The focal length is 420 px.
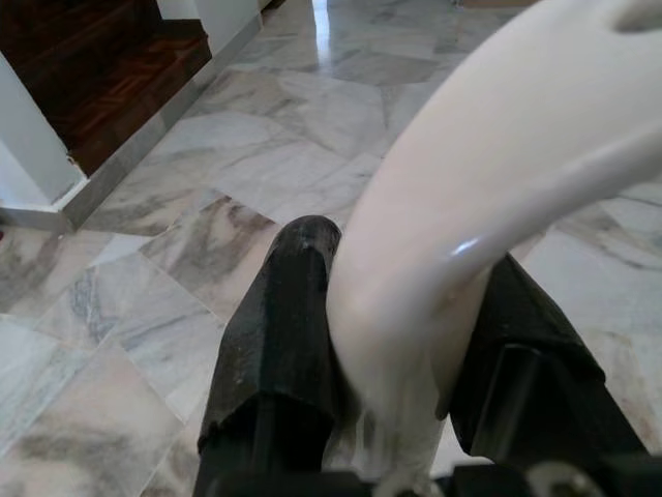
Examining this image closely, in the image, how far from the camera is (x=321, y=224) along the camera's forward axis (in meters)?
0.087

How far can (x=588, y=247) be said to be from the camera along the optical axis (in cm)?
97.5

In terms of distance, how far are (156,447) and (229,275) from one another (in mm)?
411

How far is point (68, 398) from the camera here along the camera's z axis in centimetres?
88.9

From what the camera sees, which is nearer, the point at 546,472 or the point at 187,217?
the point at 546,472

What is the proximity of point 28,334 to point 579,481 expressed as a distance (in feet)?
4.095

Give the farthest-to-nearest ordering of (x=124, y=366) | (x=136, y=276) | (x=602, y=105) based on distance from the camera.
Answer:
(x=136, y=276) → (x=124, y=366) → (x=602, y=105)

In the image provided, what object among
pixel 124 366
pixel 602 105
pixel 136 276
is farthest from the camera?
pixel 136 276

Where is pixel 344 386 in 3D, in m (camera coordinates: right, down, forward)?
(0.002, 0.022, 0.063)

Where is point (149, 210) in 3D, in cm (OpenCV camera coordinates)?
(-56.1, -9.4, 129.0)

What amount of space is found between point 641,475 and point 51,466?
3.372 feet

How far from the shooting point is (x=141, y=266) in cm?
112.8

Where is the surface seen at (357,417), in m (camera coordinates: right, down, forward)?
(0.004, 0.028, 0.065)

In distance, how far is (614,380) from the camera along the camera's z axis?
0.781 m

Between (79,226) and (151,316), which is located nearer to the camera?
(151,316)

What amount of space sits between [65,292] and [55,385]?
0.910 ft

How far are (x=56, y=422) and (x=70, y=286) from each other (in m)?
0.383

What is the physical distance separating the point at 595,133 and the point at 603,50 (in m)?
0.013

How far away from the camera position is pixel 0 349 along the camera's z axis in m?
1.002

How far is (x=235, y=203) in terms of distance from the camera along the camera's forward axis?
4.122 feet

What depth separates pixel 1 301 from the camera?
43.71 inches

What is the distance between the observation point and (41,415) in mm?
873

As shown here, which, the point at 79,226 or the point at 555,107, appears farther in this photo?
the point at 79,226
